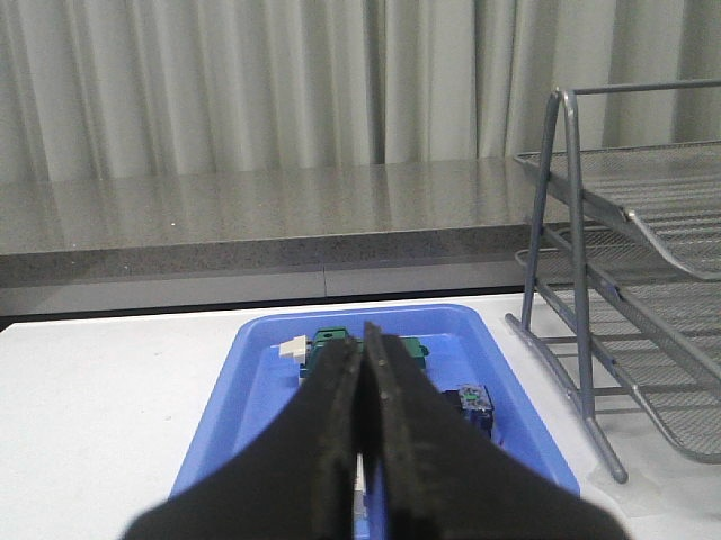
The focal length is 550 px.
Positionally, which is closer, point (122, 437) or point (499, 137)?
point (122, 437)

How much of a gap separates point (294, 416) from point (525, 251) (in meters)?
0.620

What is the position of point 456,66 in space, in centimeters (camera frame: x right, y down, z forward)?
(20.7, -38.8, 120.5)

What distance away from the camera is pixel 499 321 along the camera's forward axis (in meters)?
0.652

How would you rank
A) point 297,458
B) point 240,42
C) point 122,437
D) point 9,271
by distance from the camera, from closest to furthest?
point 297,458 < point 122,437 < point 9,271 < point 240,42

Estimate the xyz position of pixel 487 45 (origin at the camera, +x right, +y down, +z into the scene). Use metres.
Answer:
(0.278, -0.442, 1.228)

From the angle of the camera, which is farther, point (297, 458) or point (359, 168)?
point (359, 168)

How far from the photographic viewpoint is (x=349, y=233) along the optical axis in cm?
71.6

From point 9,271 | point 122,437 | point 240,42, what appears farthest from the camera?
point 240,42

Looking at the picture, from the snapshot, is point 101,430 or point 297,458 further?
point 101,430

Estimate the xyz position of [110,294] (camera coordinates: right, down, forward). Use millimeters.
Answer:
(-325, 64, 722)

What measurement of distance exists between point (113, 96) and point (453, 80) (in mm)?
726

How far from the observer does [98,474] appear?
43.3cm

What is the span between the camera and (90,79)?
3.854 ft

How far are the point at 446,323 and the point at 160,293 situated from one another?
37.4cm

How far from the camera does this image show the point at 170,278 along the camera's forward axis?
28.30 inches

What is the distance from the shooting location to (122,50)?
45.59 inches

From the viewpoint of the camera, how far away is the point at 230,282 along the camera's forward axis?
2.381 ft

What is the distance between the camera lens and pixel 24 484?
0.425 m

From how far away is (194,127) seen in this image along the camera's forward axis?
1.215 m

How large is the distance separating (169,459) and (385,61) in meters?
0.988

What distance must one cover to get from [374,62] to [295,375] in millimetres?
876

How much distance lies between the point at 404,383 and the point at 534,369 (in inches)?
19.21
